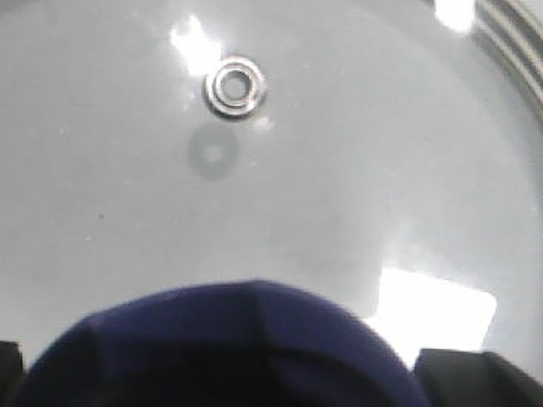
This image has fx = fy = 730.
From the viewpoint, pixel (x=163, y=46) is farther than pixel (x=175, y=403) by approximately 5.5 cm.
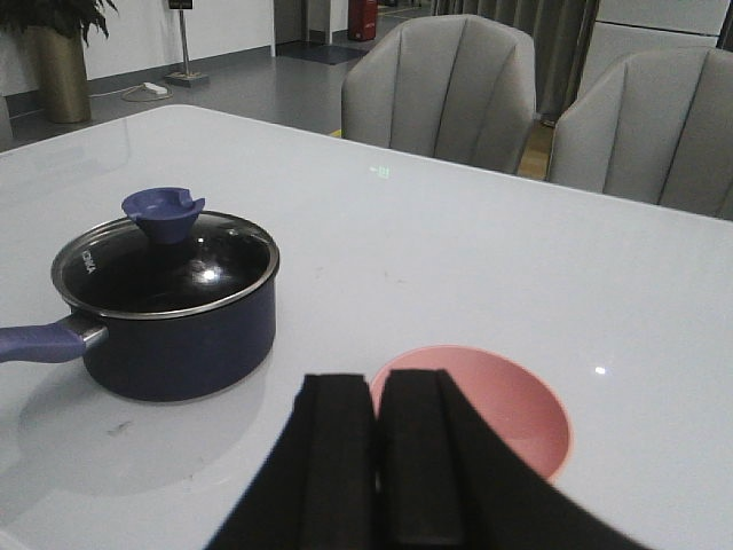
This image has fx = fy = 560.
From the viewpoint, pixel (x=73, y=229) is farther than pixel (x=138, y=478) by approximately 30.0 cm.
